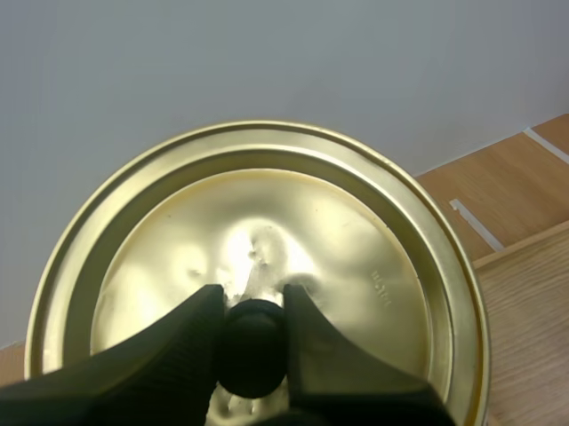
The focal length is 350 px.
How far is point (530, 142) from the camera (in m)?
0.475
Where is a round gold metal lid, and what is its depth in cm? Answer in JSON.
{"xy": [252, 208], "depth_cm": 14.3}
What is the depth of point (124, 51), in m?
0.243
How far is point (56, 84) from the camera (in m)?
0.242
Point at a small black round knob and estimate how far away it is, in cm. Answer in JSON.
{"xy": [250, 358], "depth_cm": 10.5}
